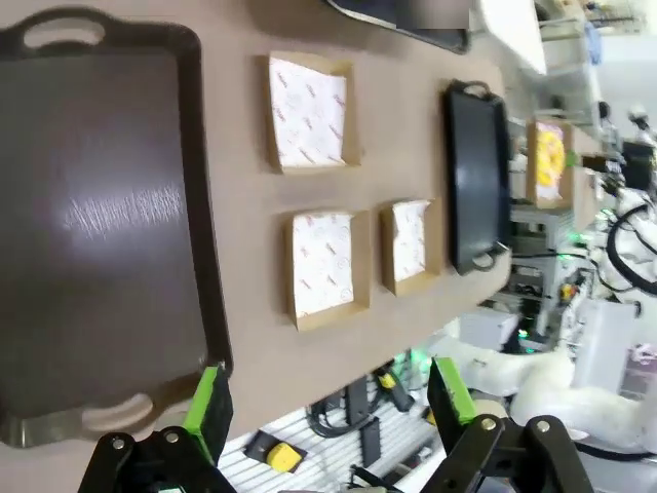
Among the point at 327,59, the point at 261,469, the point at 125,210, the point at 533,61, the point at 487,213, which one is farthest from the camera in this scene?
the point at 533,61

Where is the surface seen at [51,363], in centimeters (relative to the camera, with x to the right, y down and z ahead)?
(-27.1, 10.9, 28.2)

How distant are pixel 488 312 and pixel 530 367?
1.30 m

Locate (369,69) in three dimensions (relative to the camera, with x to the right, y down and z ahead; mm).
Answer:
(62, -277, 518)

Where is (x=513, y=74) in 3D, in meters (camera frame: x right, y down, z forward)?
(1.735, -1.655, 2.906)

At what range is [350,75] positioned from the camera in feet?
1.51

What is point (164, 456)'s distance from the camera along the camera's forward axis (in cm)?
8.3

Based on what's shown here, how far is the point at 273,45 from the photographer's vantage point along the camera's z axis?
1.332 ft

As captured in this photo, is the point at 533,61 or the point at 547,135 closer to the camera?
the point at 547,135

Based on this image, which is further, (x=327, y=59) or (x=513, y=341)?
(x=513, y=341)

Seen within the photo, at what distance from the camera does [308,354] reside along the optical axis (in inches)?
19.84

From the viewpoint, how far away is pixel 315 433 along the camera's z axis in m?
0.74

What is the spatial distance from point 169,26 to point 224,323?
314 millimetres

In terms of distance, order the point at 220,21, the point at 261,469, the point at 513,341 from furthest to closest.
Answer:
the point at 513,341 → the point at 261,469 → the point at 220,21

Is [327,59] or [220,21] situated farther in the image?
[327,59]

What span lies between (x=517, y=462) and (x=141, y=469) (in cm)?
10.5

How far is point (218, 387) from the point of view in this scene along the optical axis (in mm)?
119

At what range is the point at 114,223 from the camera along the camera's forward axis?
31.6 centimetres

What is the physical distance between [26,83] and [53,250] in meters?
0.16

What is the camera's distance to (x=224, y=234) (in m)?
0.40

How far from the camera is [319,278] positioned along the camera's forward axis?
500 mm

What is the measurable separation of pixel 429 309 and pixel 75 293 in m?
0.59

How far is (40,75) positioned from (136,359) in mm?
302
